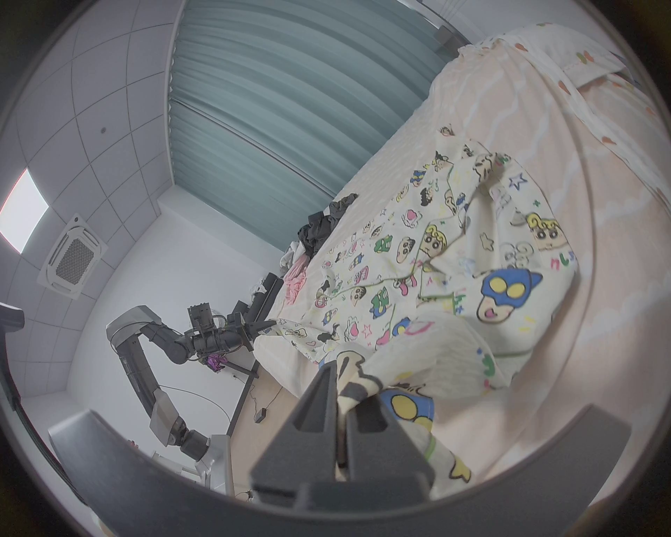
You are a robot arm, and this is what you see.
camera-to-spot at 197,413 distance (millimetres) = 1767
the spot at 319,101 depth estimate (millimetres) = 1146
distance from the spot at 319,101 to the spot at 336,228 (millimetres) = 1202
